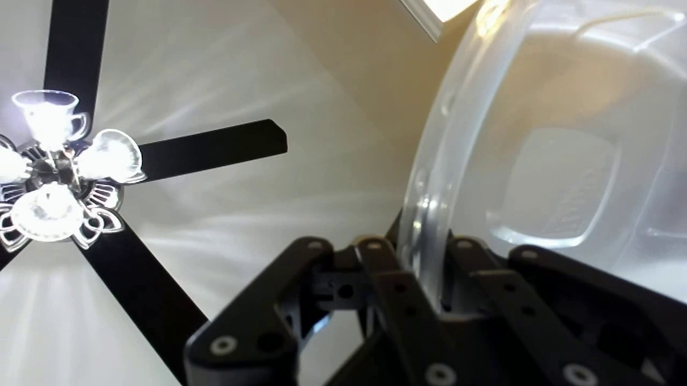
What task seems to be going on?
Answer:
The gripper is holding a clear plastic container by its edge.
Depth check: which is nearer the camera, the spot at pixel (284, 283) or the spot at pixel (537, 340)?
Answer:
The spot at pixel (537, 340)
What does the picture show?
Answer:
A black gripper holds the rim of a clear plastic container, with a lit ceiling fan with dark blades overhead.
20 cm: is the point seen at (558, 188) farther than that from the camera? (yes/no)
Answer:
Yes
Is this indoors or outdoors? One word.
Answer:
Indoors
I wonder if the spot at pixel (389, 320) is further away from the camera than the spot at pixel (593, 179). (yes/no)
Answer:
No
